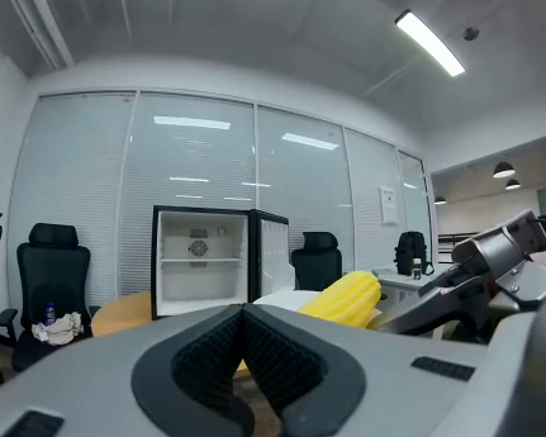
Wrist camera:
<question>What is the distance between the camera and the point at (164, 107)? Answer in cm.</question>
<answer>I'd say 129.9 centimetres.</answer>
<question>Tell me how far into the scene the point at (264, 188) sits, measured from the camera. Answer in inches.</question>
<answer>62.6 inches or so.</answer>
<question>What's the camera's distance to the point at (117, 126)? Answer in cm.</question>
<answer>The depth is 111.6 centimetres.</answer>
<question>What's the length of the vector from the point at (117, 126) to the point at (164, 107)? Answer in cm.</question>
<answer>That's roughly 42.6 centimetres.</answer>
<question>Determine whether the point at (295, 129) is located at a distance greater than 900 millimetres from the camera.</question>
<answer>yes</answer>
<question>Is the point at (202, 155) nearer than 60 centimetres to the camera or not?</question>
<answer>no</answer>
